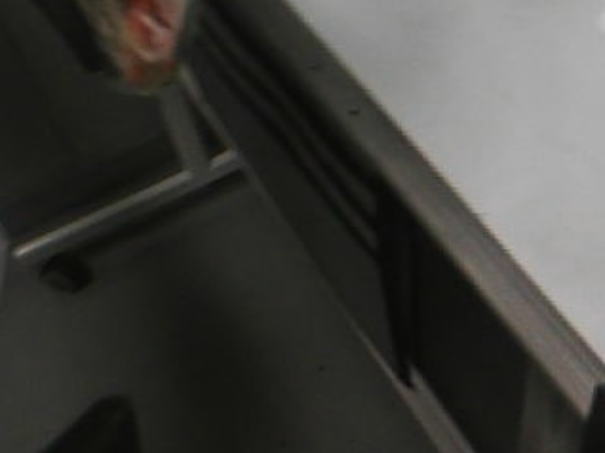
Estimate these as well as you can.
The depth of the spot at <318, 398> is 1.32 m.
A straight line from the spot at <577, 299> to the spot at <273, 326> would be 1.10 m long.
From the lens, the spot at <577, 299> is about 0.32 m away.
